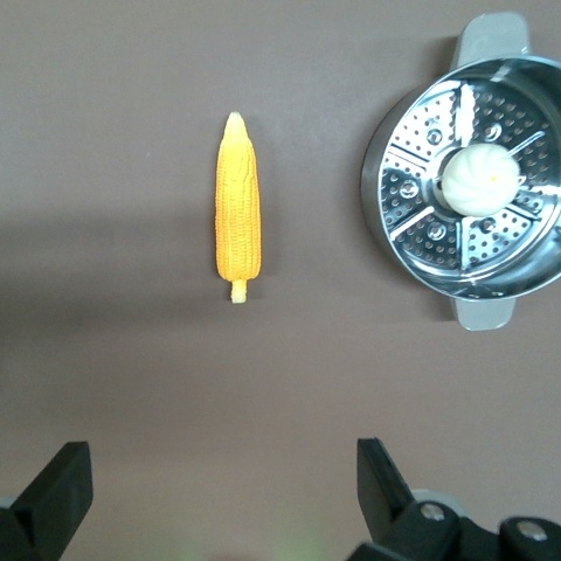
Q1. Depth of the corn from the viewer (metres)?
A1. 0.485m

